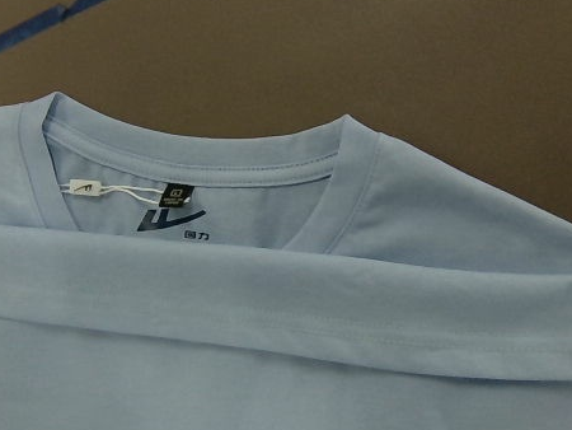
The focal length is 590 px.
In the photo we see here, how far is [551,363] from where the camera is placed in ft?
0.821

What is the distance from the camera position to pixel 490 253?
263 millimetres

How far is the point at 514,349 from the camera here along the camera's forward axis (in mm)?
253

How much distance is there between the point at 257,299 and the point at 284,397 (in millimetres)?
47

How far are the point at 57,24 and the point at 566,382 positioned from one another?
12.14 inches

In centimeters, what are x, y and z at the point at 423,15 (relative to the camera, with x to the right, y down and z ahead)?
(6.4, -9.3, 28.0)

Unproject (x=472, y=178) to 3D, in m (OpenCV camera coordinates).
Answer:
(0.084, -0.016, 0.268)

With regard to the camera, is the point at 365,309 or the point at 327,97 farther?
the point at 327,97

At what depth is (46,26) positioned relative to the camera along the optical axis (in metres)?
0.323

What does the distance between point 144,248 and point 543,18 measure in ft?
0.698

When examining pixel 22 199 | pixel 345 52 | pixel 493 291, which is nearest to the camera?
pixel 493 291

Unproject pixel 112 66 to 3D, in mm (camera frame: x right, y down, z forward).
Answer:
(-91, -78, 312)

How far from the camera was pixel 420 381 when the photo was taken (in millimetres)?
266

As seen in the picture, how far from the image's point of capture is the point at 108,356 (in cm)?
29.1

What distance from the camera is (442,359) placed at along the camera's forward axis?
26.0 cm

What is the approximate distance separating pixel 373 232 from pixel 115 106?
0.150m

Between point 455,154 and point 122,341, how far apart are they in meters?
0.184

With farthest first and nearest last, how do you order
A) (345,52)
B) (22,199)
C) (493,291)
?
(22,199) → (345,52) → (493,291)

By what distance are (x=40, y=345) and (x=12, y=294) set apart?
0.105ft

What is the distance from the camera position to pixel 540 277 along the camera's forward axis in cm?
24.9

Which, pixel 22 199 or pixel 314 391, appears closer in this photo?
pixel 314 391

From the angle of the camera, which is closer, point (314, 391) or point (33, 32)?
point (314, 391)

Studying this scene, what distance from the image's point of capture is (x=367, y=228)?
0.277m
